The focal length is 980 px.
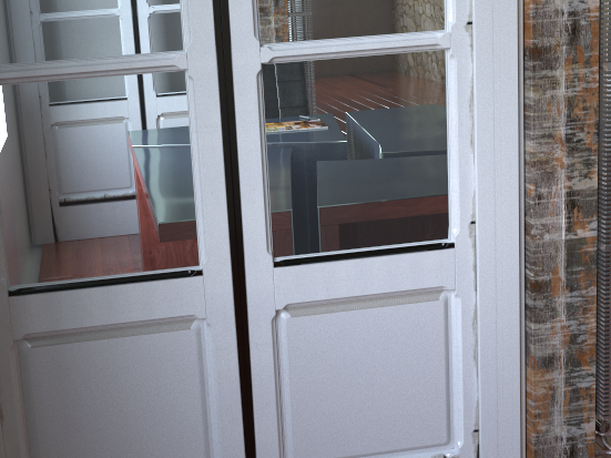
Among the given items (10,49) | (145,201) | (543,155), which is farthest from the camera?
(543,155)

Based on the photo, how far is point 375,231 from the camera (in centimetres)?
213

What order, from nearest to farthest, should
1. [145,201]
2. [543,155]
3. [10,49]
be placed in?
[10,49] → [145,201] → [543,155]

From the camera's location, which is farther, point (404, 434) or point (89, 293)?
point (404, 434)

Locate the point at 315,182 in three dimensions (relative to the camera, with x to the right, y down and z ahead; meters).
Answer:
(0.02, -0.10, 2.07)

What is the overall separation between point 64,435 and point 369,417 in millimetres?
669

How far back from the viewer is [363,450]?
225 centimetres

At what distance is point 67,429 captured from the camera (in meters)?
2.08

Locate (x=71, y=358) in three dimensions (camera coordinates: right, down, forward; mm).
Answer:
(-489, 271, 2040)

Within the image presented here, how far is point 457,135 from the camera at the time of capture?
210 centimetres

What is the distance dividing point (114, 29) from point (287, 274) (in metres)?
0.62

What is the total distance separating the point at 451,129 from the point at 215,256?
0.57 m

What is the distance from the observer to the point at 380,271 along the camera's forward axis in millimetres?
2135

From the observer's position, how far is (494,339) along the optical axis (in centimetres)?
222

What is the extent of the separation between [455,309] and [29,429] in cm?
95

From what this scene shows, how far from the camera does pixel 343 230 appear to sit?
211 cm

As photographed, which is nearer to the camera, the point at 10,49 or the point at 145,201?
the point at 10,49

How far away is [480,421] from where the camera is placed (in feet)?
7.44

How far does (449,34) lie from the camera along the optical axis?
2042mm

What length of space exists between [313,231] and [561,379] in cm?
67

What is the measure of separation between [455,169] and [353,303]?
1.19ft

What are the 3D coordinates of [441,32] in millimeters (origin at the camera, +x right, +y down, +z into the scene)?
(283, -408, 2048)

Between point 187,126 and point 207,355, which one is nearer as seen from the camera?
point 187,126
